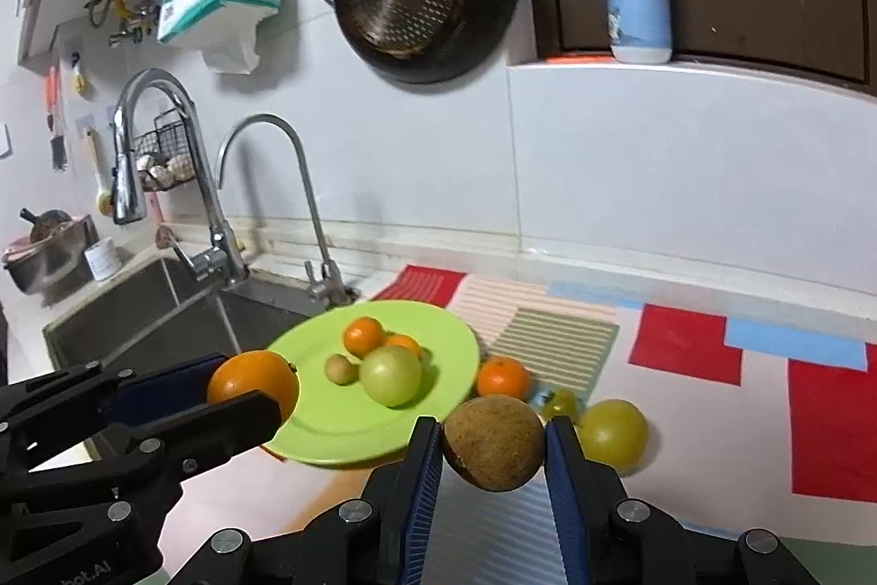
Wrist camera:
If you had to point to where the big yellow-green fruit seen at <614, 429> isn't, would you point left or right of centre?
Answer:
Left
Judging sizes from this photo as if everything were the same distance away, would you underestimate or overestimate the size of the big yellow-green fruit seen at <614, 429> relative to the brown fruit seen at <492, 438>?
Answer:
Underestimate
